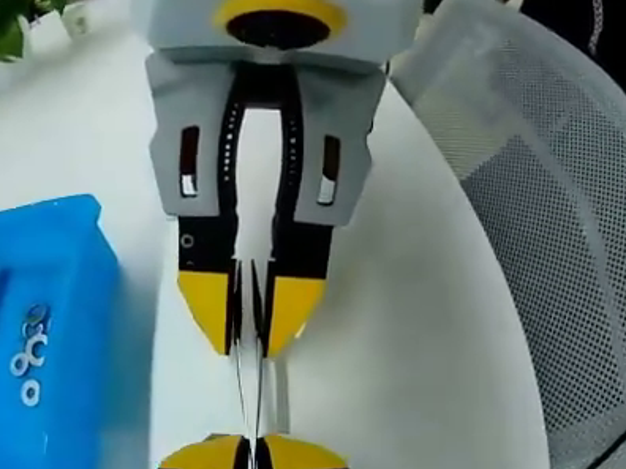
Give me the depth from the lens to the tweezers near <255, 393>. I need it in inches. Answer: 5.6 inches
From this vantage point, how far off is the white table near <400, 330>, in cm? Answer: 17.3 centimetres
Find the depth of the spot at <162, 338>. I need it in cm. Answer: 15.3 centimetres
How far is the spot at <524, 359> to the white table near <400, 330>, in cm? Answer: 9.0 centimetres
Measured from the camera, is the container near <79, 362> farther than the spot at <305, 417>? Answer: No
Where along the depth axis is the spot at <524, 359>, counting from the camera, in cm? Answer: 17.0 centimetres
